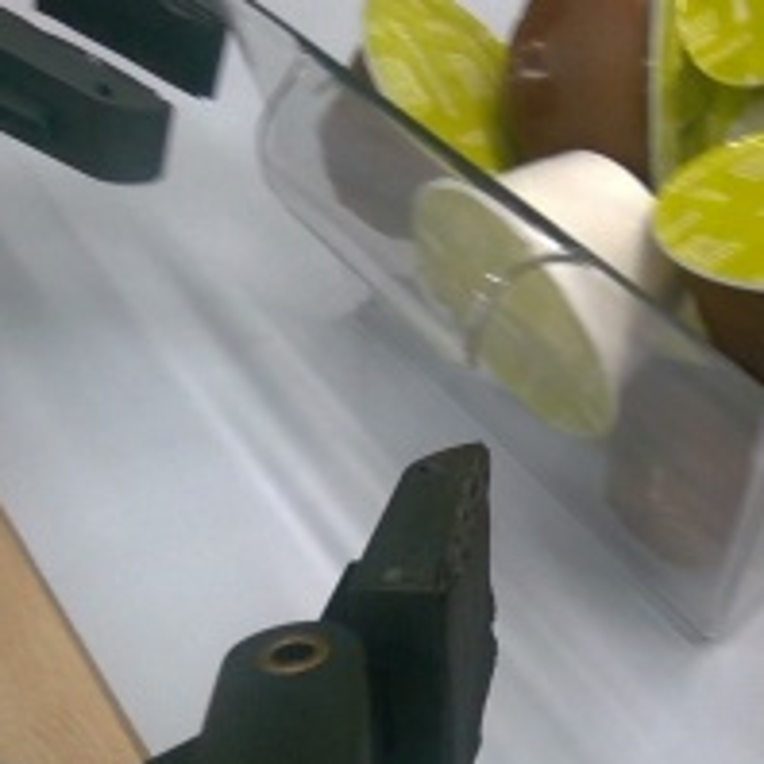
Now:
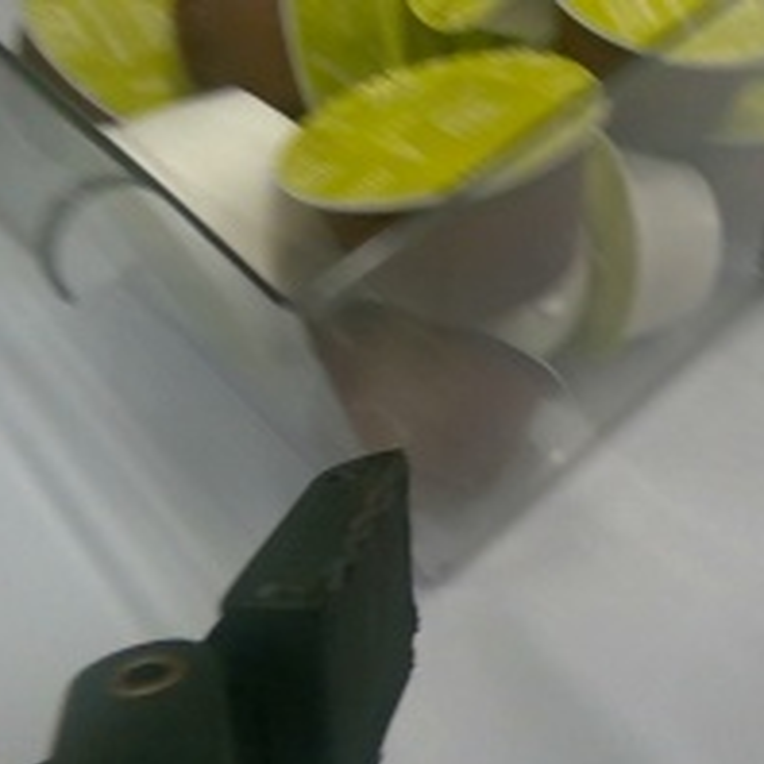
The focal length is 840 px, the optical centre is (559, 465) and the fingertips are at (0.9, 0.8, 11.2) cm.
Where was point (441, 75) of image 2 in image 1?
out of view
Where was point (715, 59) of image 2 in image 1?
out of view
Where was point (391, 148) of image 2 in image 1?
out of view
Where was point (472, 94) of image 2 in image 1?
out of view
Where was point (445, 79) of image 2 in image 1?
out of view
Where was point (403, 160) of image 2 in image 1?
out of view
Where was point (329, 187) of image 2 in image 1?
[740, 267]
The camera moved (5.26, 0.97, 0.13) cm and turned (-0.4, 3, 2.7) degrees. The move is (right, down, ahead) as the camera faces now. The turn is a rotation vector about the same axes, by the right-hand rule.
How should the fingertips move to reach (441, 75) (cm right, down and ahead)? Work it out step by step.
Match in image 1: out of view, so can't triangulate
Estimated depth ≈ 14.4 cm
Right of the camera = (x - centre x) × depth / focal length = (441 - 559) × 14.4 / 840 = -2.0 cm
Down from the camera = (y - centre y) × depth / focal length = (75 - 465) × 14.4 / 840 = -6.7 cm
From the fingertips = (right, down, depth) - fingertips = (-2.0, -6.7, 14.4) - (0.9, 0.8, 11.2) = (-2.9, -7.5, 3.2) cm
Between the fingers? no
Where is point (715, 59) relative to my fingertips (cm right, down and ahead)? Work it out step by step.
Match in image 1: out of view, so can't triangulate
Estimated depth ≈ 15.7 cm
Right of the camera = (x - centre x) × depth / focal length = (715 - 559) × 15.7 / 840 = 2.9 cm
Down from the camera = (y - centre y) × depth / focal length = (59 - 465) × 15.7 / 840 = -7.6 cm
From the fingertips = (right, down, depth) - fingertips = (2.9, -7.6, 15.7) - (0.9, 0.8, 11.2) = (2.0, -8.4, 4.5) cm
Between the fingers? no
